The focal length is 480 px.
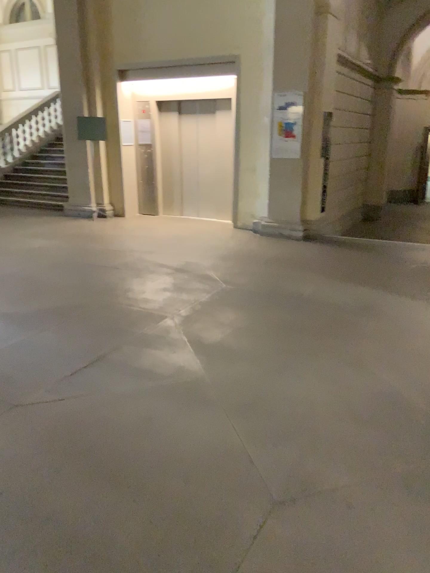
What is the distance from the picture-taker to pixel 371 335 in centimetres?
372

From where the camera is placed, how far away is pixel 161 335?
12.2 ft

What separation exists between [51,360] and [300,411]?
1.73 metres

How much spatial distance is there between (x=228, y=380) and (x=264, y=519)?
1164 mm

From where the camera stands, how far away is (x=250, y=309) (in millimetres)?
4270

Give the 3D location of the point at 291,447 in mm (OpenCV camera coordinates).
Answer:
(387, 840, 2396)

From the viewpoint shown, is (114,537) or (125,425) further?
(125,425)

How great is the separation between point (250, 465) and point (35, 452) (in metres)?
1.05

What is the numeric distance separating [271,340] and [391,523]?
1.82 meters

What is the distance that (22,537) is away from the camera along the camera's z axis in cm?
185

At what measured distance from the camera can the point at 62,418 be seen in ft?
8.59

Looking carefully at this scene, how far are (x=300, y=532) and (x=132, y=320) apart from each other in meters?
2.48

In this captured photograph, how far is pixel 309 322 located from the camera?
398cm

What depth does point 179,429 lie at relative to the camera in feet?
8.32

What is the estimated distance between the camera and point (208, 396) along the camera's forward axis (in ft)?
9.42

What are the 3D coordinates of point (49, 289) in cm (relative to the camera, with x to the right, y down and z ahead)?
(-164, 8, 475)

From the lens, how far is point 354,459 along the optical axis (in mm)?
2311

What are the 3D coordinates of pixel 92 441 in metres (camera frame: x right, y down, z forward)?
(-0.62, 0.82, 2.43)

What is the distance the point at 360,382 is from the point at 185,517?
1.54 metres
